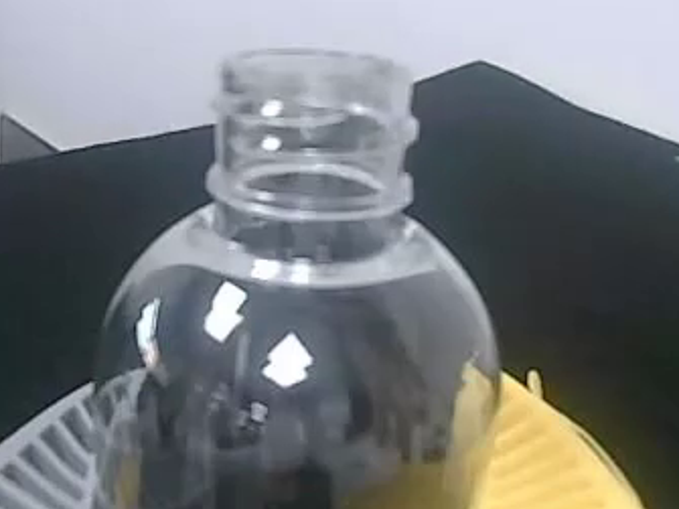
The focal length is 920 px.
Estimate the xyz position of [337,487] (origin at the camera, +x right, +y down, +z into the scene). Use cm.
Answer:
(0.0, 2.3, 9.1)

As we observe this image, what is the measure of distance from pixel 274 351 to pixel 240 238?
1.4cm

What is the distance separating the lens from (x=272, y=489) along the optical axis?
91mm

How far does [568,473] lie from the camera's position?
0.337ft

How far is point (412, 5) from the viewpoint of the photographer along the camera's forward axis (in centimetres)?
87.9

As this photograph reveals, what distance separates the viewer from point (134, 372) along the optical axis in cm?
9.7

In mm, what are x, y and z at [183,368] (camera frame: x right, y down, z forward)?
(-16, 12, 94)

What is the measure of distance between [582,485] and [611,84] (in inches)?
27.55

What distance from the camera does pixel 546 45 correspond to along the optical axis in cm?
78.7

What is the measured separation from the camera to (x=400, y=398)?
94 millimetres

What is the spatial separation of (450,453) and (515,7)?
75.2 cm

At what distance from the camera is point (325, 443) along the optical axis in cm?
9.1

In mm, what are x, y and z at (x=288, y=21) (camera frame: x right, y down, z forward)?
(-56, -258, 1005)

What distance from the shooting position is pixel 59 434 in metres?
0.105

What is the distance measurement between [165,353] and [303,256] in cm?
1.8

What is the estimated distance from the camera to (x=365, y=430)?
92 mm
